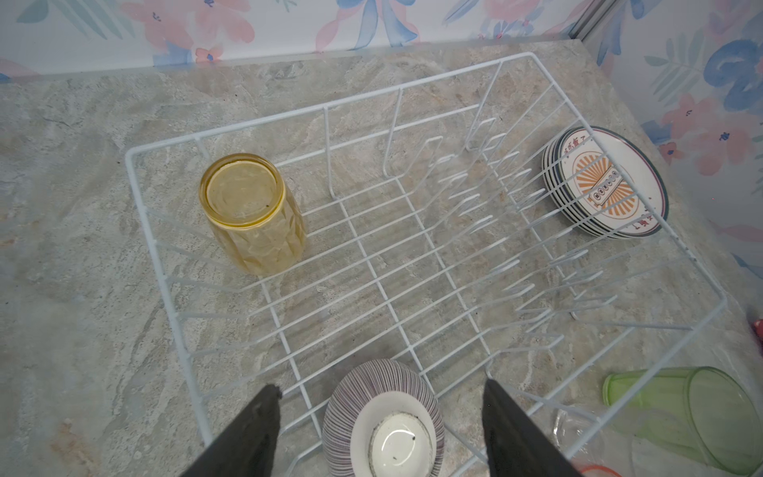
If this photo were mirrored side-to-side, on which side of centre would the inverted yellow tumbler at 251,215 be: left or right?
right
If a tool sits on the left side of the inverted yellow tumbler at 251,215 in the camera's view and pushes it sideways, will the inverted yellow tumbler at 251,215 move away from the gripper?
no
